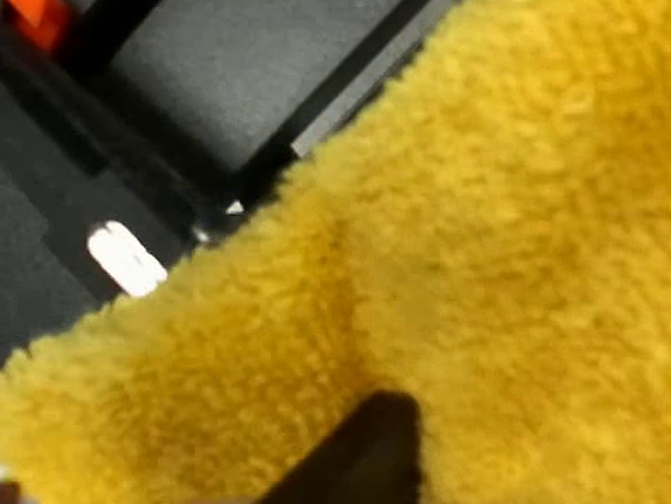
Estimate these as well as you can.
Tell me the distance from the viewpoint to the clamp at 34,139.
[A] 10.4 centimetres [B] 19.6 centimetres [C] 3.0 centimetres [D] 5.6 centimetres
[B]
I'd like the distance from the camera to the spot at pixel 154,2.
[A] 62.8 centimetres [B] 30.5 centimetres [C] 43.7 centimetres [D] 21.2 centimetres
[D]
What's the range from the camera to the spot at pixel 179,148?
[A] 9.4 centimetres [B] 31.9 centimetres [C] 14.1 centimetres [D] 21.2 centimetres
[D]
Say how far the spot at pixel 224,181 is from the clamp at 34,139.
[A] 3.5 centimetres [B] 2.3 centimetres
[A]
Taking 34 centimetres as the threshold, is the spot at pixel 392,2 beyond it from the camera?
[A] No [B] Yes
[A]
